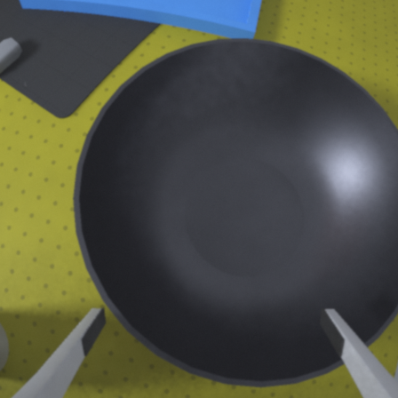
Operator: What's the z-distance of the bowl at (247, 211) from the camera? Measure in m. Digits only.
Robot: 0.222
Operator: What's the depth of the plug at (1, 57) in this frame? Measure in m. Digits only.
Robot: 0.230
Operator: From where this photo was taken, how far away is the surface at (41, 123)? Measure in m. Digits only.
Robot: 0.232
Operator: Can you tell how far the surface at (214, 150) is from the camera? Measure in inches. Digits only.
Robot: 9.1
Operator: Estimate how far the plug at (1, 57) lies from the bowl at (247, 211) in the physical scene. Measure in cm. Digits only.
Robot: 22.7
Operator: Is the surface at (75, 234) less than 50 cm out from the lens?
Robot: yes
